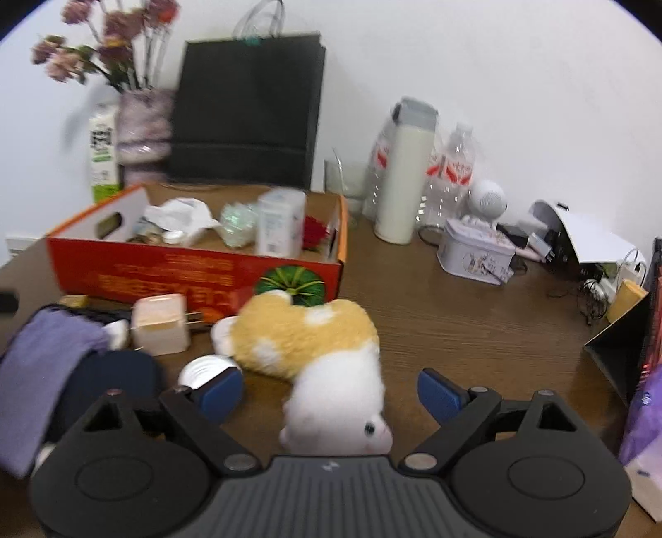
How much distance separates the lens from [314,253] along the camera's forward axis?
1.320 feet

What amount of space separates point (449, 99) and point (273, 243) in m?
0.440

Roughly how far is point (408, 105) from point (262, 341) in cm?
38.1

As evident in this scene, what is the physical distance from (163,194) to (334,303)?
0.380 m

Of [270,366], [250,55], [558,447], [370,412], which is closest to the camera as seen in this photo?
[558,447]

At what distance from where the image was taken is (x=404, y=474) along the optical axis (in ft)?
0.176

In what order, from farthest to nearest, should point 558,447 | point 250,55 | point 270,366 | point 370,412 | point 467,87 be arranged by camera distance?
point 467,87
point 250,55
point 270,366
point 370,412
point 558,447

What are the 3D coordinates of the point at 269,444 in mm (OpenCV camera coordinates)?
(-40, 92, 174)

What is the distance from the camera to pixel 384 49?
423 millimetres

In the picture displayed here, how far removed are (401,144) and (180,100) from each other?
0.379 meters

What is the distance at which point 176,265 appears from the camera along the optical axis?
23.3cm

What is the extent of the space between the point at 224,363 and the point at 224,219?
0.231 metres

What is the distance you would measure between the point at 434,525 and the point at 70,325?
26.4cm

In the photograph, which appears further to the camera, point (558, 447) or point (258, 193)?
point (258, 193)

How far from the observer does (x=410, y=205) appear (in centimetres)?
44.8

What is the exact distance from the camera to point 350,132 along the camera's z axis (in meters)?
0.520

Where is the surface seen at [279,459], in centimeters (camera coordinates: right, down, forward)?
(-1.1, 3.3, 5.6)

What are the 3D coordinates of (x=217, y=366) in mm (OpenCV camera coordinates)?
(-80, 48, 200)

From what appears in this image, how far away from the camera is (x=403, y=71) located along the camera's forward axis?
44.4 centimetres

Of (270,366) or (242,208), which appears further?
(242,208)

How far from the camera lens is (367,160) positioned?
548mm

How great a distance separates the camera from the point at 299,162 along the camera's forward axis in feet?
1.483

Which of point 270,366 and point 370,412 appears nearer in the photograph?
point 370,412
